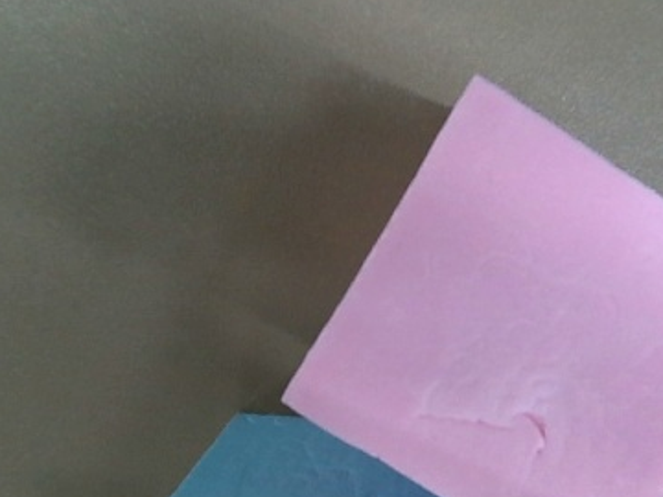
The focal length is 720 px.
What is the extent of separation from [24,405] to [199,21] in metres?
0.10

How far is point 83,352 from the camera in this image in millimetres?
180

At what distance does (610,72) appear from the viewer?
0.16 m

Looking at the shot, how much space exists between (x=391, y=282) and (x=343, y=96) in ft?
0.23

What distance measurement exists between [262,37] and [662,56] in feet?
0.29

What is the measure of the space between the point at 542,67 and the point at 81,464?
0.487ft

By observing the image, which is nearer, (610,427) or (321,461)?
(610,427)

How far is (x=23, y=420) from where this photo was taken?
0.18 meters

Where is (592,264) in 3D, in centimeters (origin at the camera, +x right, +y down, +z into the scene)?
(3.9, 0.2, 10.5)

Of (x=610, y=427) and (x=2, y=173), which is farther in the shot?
(x=2, y=173)

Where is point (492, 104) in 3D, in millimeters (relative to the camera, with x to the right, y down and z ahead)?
(24, -21, 105)

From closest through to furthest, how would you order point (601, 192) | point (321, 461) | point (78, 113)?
point (601, 192), point (321, 461), point (78, 113)

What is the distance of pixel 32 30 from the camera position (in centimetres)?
17.3

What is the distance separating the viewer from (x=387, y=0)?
162mm

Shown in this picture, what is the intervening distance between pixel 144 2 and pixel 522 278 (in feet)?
0.36

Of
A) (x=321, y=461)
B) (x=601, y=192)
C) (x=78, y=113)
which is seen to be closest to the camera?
(x=601, y=192)

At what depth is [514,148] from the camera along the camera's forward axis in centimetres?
10.5

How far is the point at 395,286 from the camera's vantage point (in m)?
0.11

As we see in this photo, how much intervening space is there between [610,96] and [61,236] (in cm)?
13.2

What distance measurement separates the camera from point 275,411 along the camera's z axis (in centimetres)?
17.6

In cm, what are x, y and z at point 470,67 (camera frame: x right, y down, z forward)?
(3.1, -4.0, 16.1)

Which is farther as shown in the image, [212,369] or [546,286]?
[212,369]

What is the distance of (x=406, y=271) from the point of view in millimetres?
109
